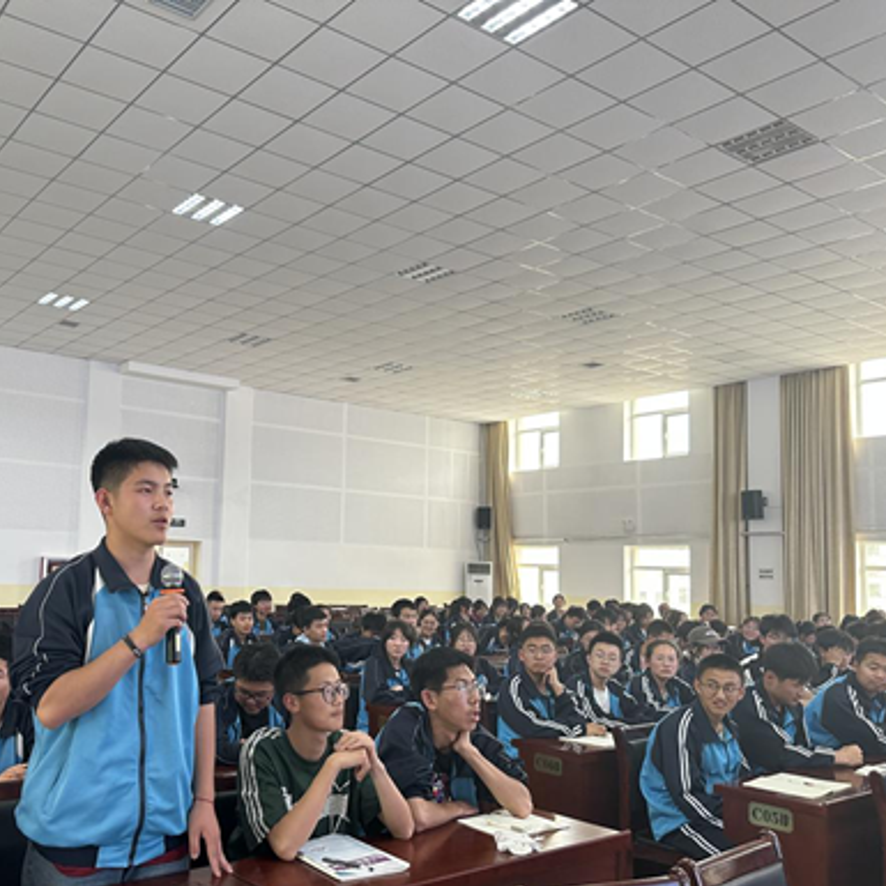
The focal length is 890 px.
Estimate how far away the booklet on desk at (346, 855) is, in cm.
237.9
